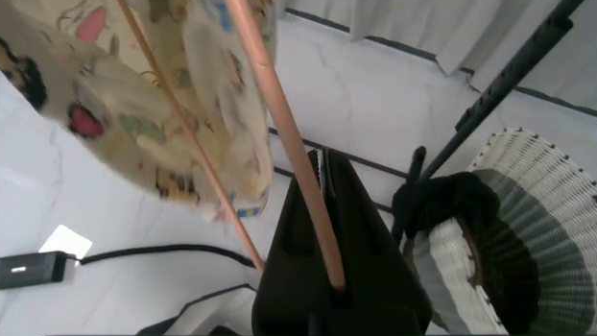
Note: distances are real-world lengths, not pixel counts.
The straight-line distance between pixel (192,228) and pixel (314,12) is 106 cm.
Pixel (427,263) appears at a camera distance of 74 cm.
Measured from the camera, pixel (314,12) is 139 cm away.
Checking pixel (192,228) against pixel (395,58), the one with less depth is pixel (192,228).
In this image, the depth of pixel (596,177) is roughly 112 cm.
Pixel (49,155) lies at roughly 116 cm from the camera.
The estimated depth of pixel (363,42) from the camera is 136 cm.
